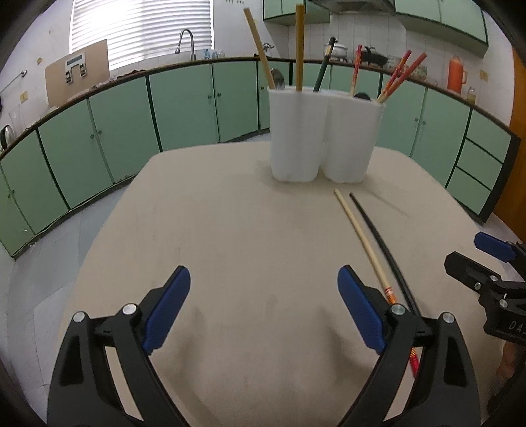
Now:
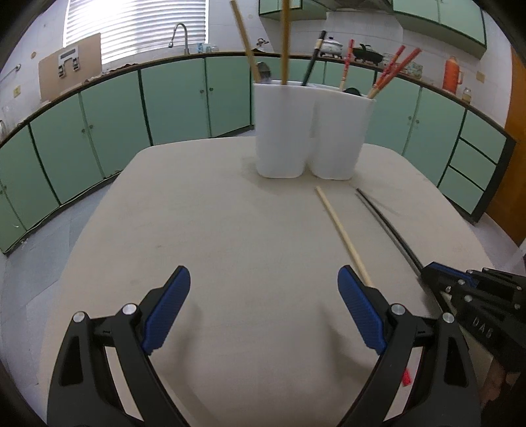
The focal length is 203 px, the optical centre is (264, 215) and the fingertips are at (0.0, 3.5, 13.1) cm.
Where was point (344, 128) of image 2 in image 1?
[355, 132]
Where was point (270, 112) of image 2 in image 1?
[284, 117]
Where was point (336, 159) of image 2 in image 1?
[348, 163]
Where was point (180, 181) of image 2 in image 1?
[195, 185]
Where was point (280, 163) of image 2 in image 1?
[294, 167]
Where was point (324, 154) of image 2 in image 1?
[337, 158]
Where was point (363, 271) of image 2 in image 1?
[380, 272]
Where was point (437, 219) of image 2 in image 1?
[446, 220]
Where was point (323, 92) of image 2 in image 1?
[335, 98]
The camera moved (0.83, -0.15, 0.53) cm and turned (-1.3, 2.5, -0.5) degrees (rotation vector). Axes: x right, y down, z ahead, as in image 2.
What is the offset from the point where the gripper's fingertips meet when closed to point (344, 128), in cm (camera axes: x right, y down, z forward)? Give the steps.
Same point in image 1: (355, 132)
Lens distortion: too large to triangulate
Depth ≈ 21.6 cm
Right of the camera ≈ 9.7 cm
Down from the camera ≈ -10.6 cm
From the fingertips = (right, down, depth) − fingertips = (9.7, -10.6, 21.6) − (0.0, 3.5, 13.1) = (9.7, -14.1, 8.5) cm
Is that point where the fingertips would close? no
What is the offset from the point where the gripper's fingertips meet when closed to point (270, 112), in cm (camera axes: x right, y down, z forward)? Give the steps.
Same point in image 1: (284, 117)
Lens distortion: small
Without the rotation = (284, 117) rotated by (1.3, -2.5, 0.5) degrees = (276, 112)
Parallax in x = 276 − 270 = 6 px, too small to triangulate
Depth ≈ 20.3 cm
Right of the camera ≈ 0.6 cm
Down from the camera ≈ -11.4 cm
From the fingertips = (right, down, depth) − fingertips = (0.6, -11.4, 20.3) − (0.0, 3.5, 13.1) = (0.6, -14.9, 7.2) cm
Is that point where the fingertips would close? no
